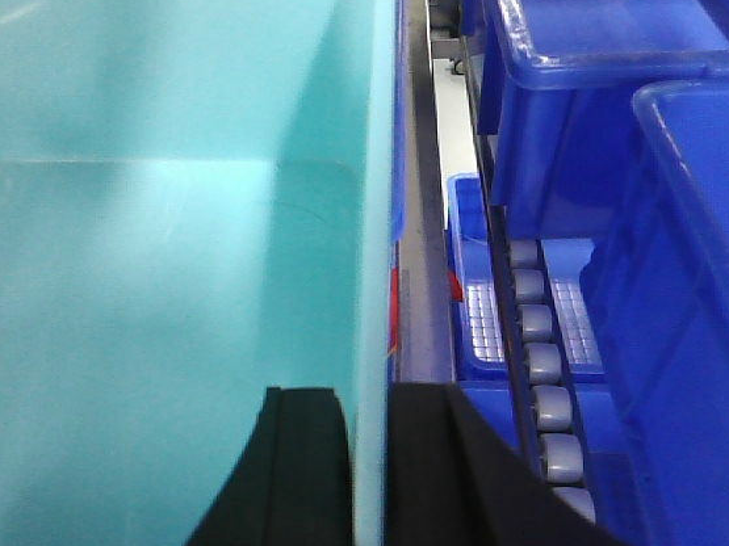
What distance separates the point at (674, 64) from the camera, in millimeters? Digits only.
404
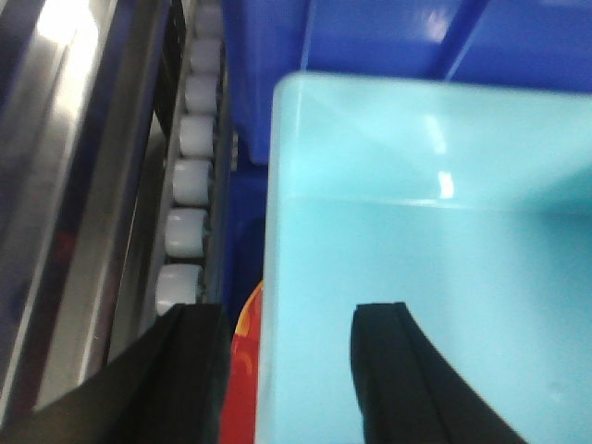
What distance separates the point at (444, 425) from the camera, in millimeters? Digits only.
71
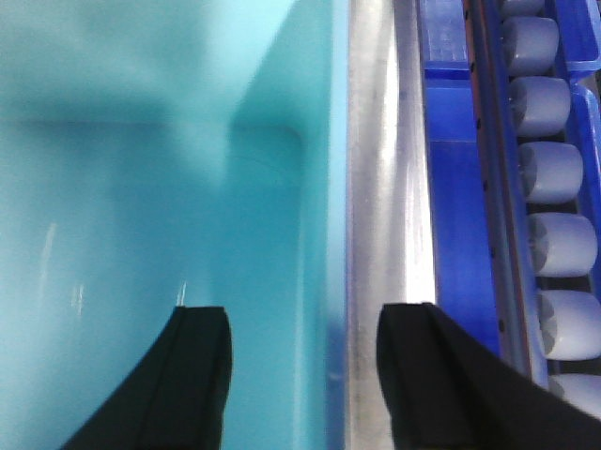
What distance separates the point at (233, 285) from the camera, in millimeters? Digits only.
207
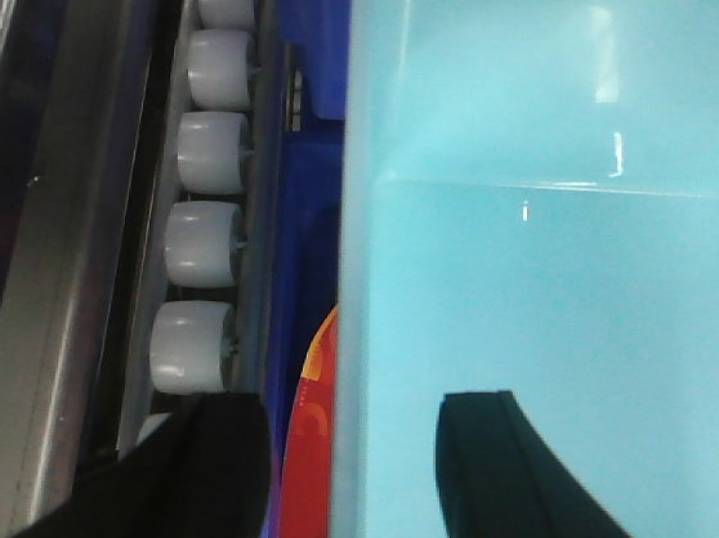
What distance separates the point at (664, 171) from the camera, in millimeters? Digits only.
231
